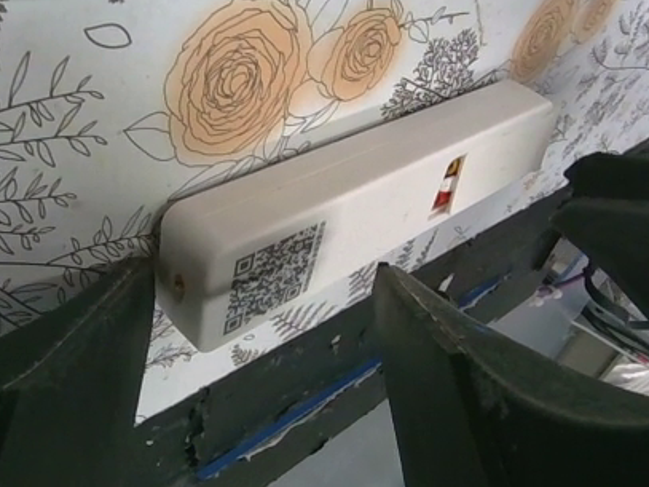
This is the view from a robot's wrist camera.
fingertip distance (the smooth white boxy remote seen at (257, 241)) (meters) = 0.014
